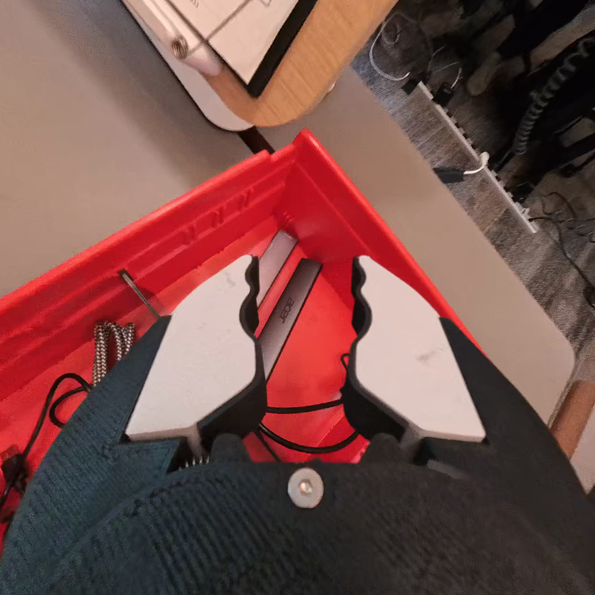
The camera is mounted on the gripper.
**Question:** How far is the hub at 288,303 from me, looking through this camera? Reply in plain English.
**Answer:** The z-distance from the camera to the hub at 288,303 is 25.1 centimetres.

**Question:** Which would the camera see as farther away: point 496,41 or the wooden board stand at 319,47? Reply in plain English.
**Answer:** Comparing how far point 496,41 and the wooden board stand at 319,47 are from the camera, the farther is point 496,41.

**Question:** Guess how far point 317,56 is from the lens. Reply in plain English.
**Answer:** Point 317,56 is at a depth of 15.8 centimetres.

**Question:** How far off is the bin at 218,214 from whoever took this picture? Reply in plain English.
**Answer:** The bin at 218,214 is at a depth of 20.1 centimetres.

